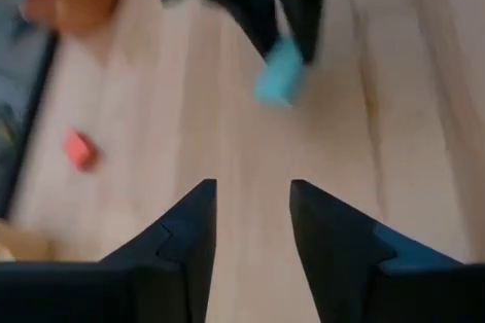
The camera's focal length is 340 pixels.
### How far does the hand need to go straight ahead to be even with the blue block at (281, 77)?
It's 0.156 metres.

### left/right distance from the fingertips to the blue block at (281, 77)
0.035 metres to the right or so.

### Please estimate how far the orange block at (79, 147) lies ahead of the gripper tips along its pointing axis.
0.294 metres.

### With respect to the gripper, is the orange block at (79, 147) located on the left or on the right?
It's left for the orange block at (79, 147).

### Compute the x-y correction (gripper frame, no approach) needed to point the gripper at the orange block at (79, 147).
Go 0.189 metres to the left and 0.095 metres down.

